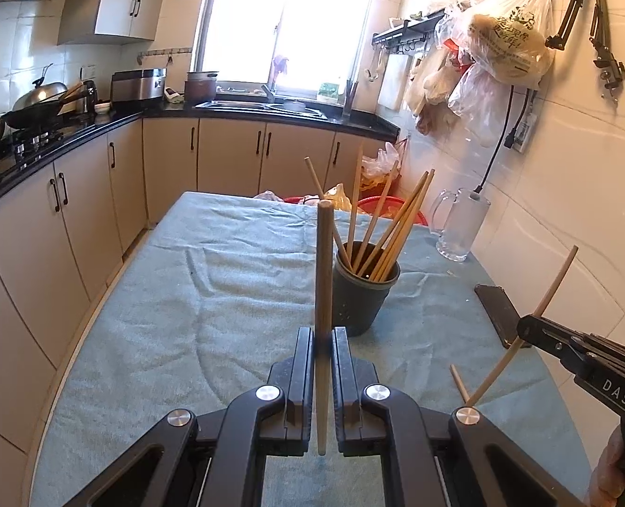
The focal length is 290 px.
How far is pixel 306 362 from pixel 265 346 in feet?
0.823

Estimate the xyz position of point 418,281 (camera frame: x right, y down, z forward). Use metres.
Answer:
(0.191, 0.050, 0.495)

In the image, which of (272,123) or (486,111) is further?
(272,123)

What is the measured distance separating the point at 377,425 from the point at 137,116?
167.0cm

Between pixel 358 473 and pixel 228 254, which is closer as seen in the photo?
pixel 358 473

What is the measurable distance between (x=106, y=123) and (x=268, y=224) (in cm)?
113.7

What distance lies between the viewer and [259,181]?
1558 millimetres

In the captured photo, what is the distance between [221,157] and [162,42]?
3.648ft

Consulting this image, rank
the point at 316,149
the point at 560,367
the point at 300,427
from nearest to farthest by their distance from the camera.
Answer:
1. the point at 300,427
2. the point at 560,367
3. the point at 316,149

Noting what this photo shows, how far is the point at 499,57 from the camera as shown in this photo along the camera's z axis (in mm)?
455

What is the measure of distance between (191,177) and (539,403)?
5.669ft

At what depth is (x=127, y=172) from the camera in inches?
49.52

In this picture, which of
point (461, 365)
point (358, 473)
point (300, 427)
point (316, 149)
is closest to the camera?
point (300, 427)

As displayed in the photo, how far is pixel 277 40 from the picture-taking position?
1591 mm

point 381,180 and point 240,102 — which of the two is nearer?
point 381,180

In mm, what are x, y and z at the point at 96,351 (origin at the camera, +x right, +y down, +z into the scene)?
(-254, 112, 254)

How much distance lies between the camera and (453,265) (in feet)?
1.858

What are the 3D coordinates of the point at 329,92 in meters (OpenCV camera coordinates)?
(0.111, -1.123, 1.792)

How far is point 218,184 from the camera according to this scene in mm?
1550

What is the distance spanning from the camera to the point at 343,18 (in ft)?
4.957

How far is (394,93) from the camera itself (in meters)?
1.436

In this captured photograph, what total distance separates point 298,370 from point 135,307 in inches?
13.00

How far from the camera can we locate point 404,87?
4.385 feet
